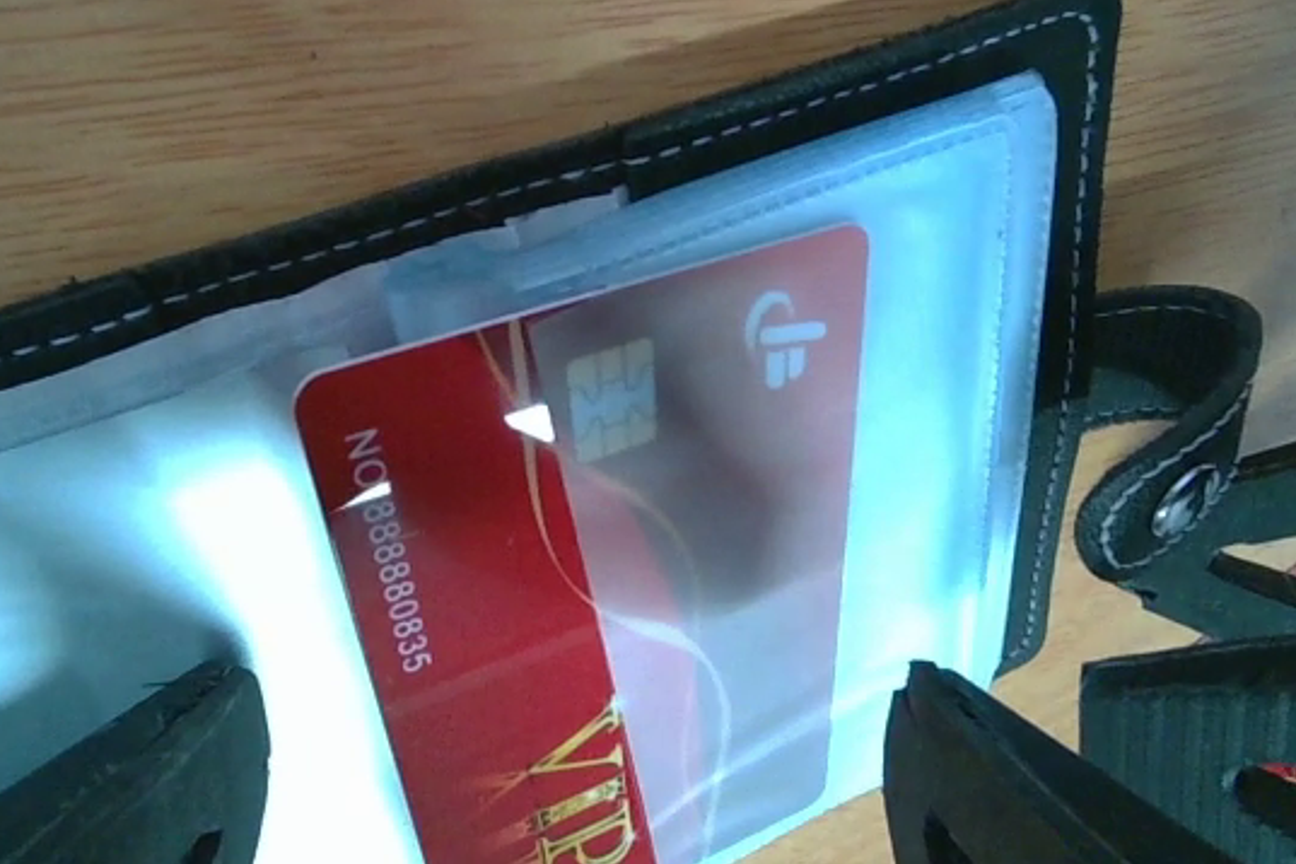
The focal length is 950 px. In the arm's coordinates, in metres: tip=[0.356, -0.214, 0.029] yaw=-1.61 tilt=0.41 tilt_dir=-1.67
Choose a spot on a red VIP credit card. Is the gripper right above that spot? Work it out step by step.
Red VIP credit card: at (585, 498)
Where the gripper would land: (546, 665)
Error right in the image ≈ 0.004 m
Error up in the image ≈ 0.020 m
Image right, in the arm's axes = (cos(yaw), sin(yaw)) = (cos(-1.61), sin(-1.61)) = (-0.039, -0.999)
Image up, in the arm's axes = (-sin(yaw), cos(yaw)) = (0.999, -0.039)
Move = error right × image right + error up × image up = 0.004 × (-0.039, -0.999) + 0.020 × (0.999, -0.039) = (0.020, -0.005) m
Target = tip + move = (0.356, -0.214) + (0.020, -0.005) = (0.376, -0.219) m
Distance to move = √(0.020² + (-0.005)²) = 0.021 m
Lined up (within 0.02 m)? 0.021 ≥ 0.02, so no
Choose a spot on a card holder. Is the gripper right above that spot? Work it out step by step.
Card holder: at (80, 457)
Where the gripper would land: (546, 665)
Error right in the image ≈ -0.039 m
Error up in the image ≈ 0.031 m
Image right, in the arm's axes = (cos(yaw), sin(yaw)) = (cos(-1.61), sin(-1.61)) = (-0.039, -0.999)
Image up, in the arm's axes = (-sin(yaw), cos(yaw)) = (0.999, -0.039)
Move = error right × image right + error up × image up = -0.039 × (-0.039, -0.999) + 0.031 × (0.999, -0.039) = (0.032, 0.038) m
Target = tip + move = (0.356, -0.214) + (0.032, 0.038) = (0.388, -0.176) m
Distance to move = √(0.032² + 0.038²) = 0.050 m
Lined up (within 0.02 m)? 0.050 ≥ 0.02, so no
